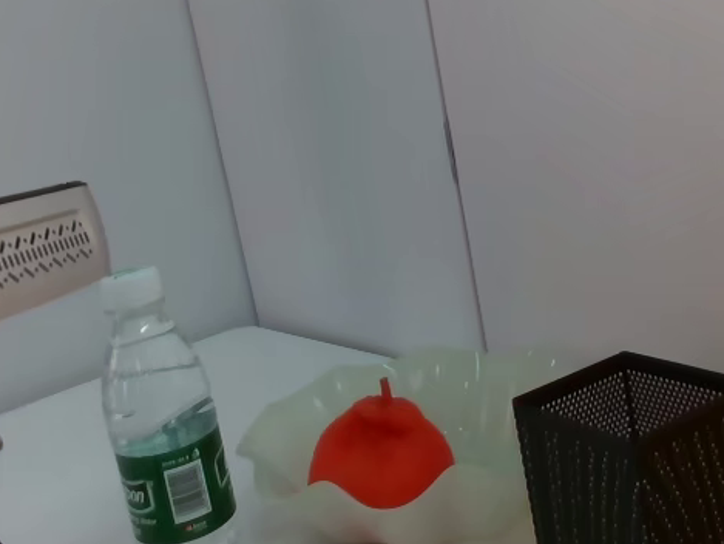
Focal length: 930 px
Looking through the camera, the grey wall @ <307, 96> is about 87 cm away.
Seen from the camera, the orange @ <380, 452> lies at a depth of 54 cm.
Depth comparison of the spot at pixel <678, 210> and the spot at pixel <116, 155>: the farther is the spot at pixel <116, 155>.
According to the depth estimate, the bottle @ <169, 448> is 52 cm from the camera.
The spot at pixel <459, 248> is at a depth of 75 cm.
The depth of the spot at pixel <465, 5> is 66 cm.
